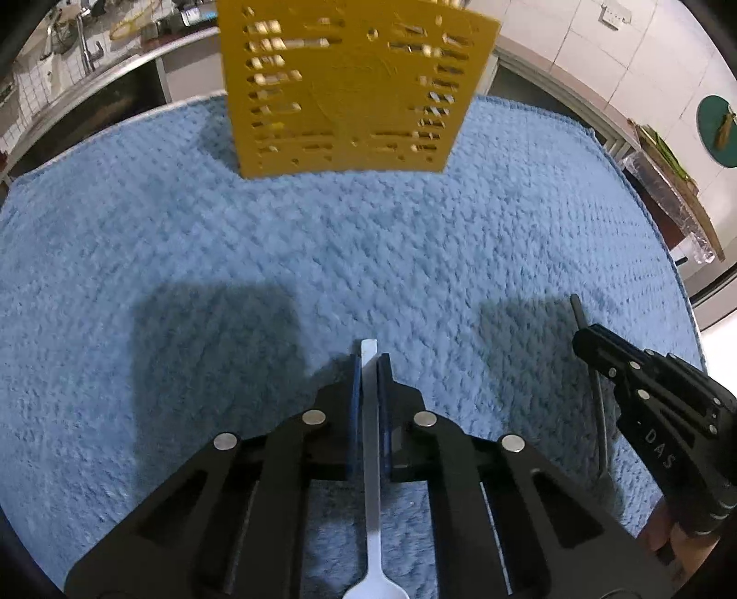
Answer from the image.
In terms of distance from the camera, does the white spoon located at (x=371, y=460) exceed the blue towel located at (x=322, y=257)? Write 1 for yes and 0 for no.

0

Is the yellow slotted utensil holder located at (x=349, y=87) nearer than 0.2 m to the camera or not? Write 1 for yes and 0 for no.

1

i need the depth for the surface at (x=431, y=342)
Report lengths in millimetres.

about 141 mm

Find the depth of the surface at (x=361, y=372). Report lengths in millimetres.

about 123 mm

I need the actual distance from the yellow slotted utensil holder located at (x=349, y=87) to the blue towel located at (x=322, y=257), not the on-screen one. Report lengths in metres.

about 0.100 m

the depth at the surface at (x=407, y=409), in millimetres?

about 82 mm

